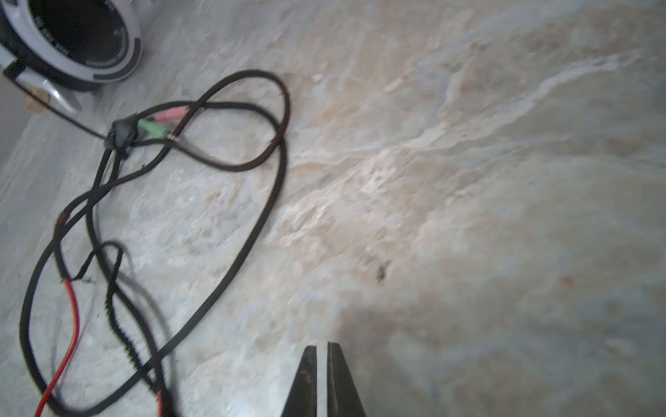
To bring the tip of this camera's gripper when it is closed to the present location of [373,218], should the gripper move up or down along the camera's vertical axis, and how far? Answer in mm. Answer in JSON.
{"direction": "up", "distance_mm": 53}

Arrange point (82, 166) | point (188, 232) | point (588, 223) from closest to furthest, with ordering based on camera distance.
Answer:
point (588, 223) → point (188, 232) → point (82, 166)

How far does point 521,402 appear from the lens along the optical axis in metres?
0.082

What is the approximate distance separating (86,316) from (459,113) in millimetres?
291

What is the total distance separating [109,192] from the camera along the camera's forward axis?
0.224 meters

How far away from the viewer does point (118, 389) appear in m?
0.154

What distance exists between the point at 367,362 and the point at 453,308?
1.67 inches

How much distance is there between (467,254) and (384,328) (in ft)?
0.151

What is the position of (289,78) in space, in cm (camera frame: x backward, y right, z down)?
(-17.2, -2.3, -10.0)

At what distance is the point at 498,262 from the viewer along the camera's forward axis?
0.310 feet

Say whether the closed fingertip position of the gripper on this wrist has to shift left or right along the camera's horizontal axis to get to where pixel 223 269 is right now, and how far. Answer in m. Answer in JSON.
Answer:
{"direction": "left", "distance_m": 0.060}

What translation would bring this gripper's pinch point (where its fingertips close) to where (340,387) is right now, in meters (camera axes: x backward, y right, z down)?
(0.027, 0.007, -0.006)

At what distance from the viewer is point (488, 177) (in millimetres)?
105

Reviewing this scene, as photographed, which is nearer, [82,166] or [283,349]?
[283,349]

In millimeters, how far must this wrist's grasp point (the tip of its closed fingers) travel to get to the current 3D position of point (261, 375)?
44

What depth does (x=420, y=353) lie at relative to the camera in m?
0.096

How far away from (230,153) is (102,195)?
14.7 cm

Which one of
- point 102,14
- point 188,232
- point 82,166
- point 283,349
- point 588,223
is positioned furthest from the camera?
point 82,166

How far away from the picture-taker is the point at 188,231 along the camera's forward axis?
168mm

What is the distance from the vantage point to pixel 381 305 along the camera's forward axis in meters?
0.107

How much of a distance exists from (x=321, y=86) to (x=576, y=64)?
0.126m

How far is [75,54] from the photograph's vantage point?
0.228 m

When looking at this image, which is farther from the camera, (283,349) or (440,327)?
(283,349)

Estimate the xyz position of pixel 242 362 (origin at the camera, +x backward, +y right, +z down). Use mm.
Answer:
(-125, -42, 69)

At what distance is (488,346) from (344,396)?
62mm

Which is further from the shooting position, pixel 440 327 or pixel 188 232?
pixel 188 232

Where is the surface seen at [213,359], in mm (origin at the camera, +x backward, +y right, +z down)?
(-133, -60, 71)
